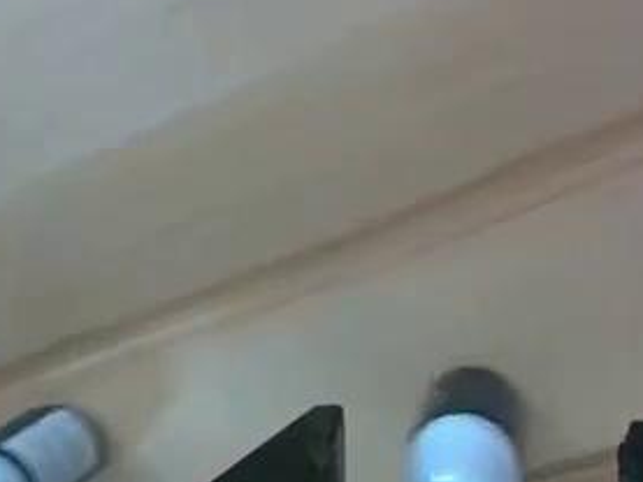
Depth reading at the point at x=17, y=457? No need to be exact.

That's 141 millimeters.

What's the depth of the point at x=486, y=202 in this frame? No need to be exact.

It's roughly 133 millimeters from the lens.

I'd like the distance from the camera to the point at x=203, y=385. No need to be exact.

153 millimeters or so.

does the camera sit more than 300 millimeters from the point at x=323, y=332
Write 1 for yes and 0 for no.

0

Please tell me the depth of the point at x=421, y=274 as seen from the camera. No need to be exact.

Its depth is about 138 millimeters.

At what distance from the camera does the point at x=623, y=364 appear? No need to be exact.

About 131 millimeters.

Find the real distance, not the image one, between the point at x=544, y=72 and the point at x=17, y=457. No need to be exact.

Straight line: 116 millimeters.

